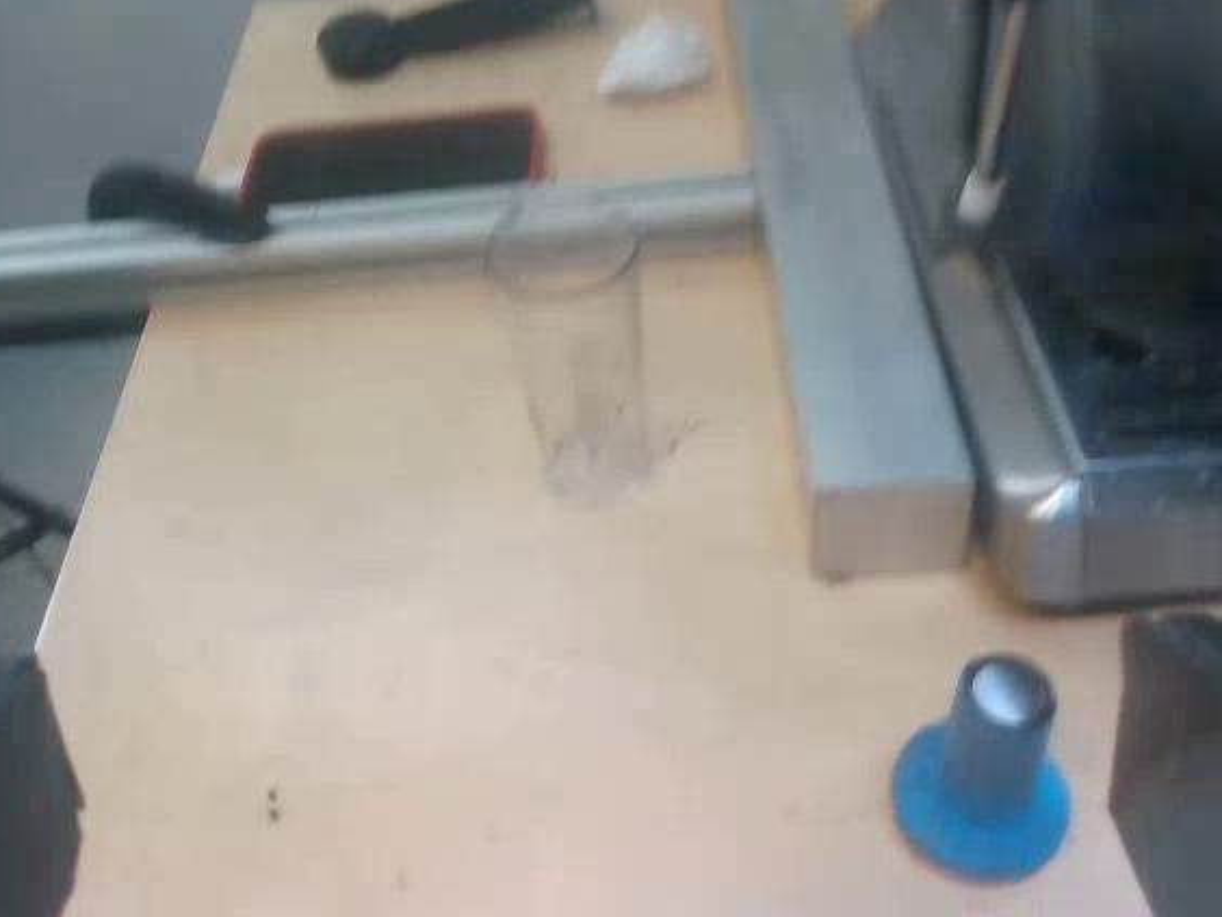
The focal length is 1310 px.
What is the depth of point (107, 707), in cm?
46.2
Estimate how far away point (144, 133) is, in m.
1.467
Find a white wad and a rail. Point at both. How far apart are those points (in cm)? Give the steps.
White wad: pixel (655, 59), depth ≈ 67.1 cm
Rail: pixel (315, 246), depth ≈ 58.8 cm
Offset in the image plane ≈ 19.1 cm
Depth offset = 67.1 - 58.8 = 8.3 cm
Distance = √(offset in the image plane² + depth offset²) = √(19.1² + 8.3²) = 20.8 cm
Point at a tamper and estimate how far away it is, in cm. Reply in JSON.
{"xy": [984, 770], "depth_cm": 36.6}
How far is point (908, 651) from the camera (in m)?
0.439
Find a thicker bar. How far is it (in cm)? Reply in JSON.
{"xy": [854, 289], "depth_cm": 49.0}
